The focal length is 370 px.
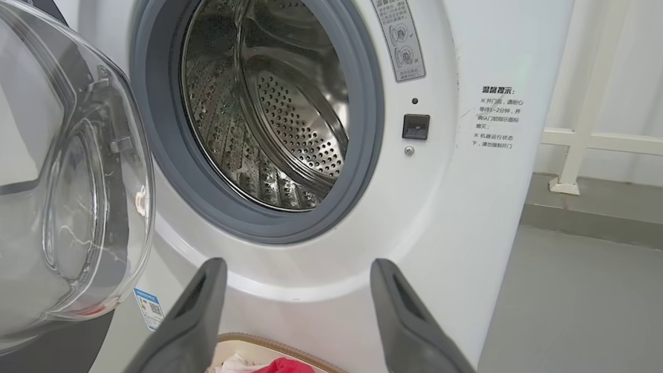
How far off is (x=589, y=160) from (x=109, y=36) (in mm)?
1341

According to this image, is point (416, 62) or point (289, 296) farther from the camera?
point (289, 296)

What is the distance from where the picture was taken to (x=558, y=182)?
1.18 m

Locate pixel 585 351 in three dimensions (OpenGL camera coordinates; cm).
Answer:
(46.7, -30.4, -68.5)

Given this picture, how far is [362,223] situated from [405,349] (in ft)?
1.08

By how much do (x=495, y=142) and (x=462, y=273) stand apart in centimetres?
12.6

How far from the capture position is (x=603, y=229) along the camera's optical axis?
3.426 ft

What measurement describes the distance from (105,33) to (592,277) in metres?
1.08

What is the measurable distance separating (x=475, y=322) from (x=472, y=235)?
0.10 m

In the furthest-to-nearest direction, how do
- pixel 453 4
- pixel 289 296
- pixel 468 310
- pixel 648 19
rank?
pixel 648 19 → pixel 289 296 → pixel 468 310 → pixel 453 4

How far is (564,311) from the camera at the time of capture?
787 millimetres

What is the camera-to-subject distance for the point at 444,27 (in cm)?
30.5

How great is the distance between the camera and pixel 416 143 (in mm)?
353

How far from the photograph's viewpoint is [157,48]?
17.72 inches

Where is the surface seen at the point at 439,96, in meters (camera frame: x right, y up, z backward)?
(0.087, 0.074, -0.330)

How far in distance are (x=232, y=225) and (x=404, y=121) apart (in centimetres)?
26.8

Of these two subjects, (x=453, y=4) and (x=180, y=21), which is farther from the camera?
(x=180, y=21)

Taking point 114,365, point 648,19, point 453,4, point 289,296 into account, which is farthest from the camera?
point 648,19

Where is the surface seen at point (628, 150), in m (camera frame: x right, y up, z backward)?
(0.803, 0.094, -1.097)

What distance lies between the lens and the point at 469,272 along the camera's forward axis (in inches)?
13.94

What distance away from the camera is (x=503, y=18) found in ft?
0.93

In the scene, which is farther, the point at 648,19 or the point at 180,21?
the point at 648,19

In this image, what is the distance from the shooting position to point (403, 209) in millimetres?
379
